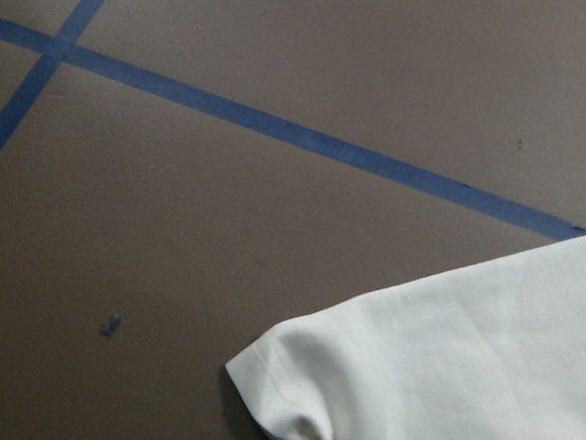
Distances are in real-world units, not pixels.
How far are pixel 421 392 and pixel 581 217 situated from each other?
0.100 metres

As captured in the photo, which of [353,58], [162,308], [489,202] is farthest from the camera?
[353,58]

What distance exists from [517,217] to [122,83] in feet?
0.580

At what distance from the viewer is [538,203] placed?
0.193m

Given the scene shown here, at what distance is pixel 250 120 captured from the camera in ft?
0.655

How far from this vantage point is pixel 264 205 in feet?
0.612

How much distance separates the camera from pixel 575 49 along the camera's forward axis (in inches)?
8.71

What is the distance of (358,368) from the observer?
0.165m

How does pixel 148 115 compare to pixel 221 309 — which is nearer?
pixel 221 309

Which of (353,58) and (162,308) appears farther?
(353,58)

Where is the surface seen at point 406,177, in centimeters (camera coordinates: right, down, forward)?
(4.7, -1.8, 19.4)

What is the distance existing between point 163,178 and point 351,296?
0.292 feet

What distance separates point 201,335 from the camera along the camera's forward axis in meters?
0.168

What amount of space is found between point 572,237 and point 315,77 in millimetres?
127

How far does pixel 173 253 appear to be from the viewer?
7.01 inches

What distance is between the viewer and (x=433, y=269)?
0.593ft

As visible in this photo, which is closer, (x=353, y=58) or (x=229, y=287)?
(x=229, y=287)

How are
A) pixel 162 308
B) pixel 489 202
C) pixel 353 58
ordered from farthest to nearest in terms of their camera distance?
pixel 353 58 → pixel 489 202 → pixel 162 308

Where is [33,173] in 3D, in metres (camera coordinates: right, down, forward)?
(-0.104, -0.019, 0.187)

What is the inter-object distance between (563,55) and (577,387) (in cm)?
15.1

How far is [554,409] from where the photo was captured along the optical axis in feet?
0.538

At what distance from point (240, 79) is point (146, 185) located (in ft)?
0.207

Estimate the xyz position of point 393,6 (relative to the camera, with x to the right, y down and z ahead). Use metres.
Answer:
(0.049, -0.103, 0.225)
